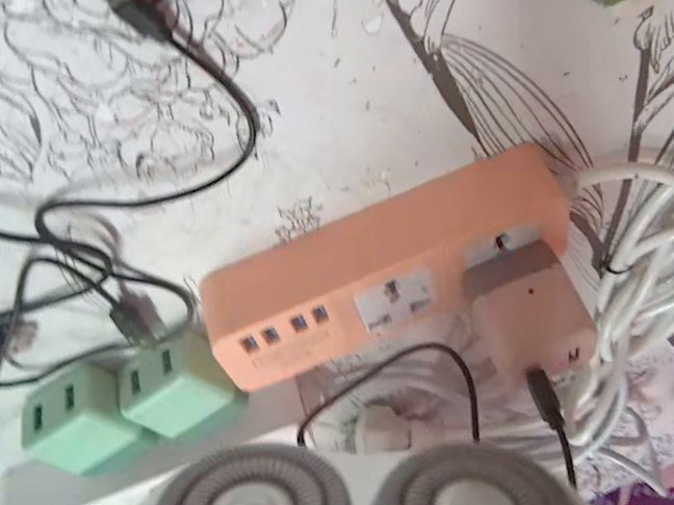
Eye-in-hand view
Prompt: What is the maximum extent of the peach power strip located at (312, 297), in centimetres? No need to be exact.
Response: 15

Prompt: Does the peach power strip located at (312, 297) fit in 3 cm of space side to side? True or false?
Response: False.

